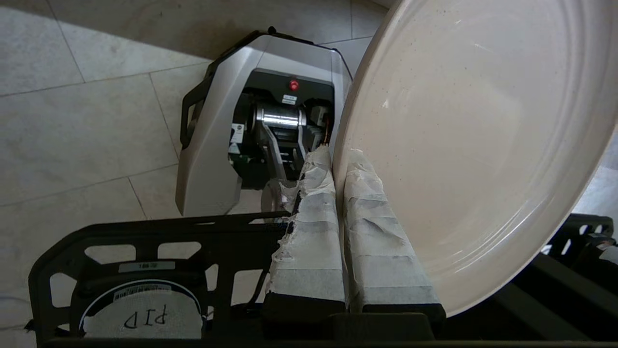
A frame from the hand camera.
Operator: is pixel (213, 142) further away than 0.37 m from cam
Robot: Yes.
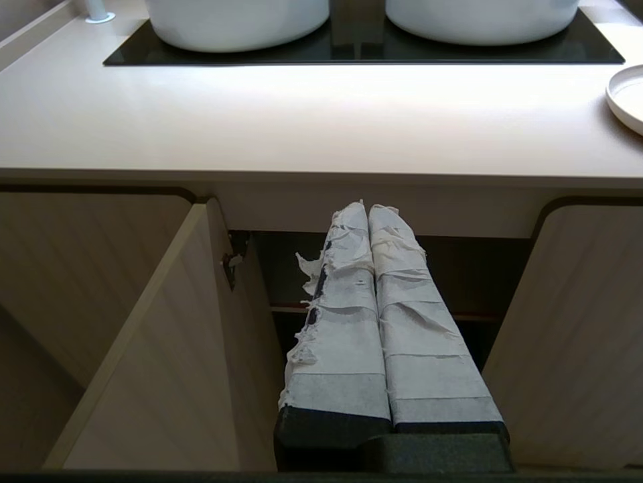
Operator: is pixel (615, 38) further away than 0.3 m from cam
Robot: Yes.
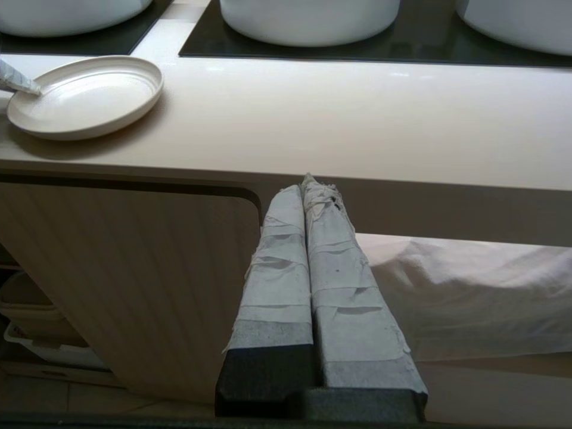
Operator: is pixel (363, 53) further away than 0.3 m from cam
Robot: Yes.
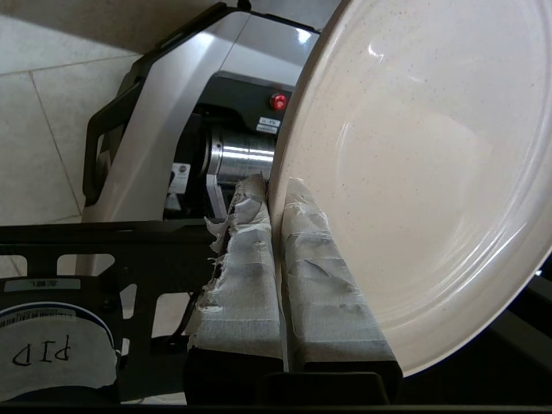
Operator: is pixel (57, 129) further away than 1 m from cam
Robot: No.
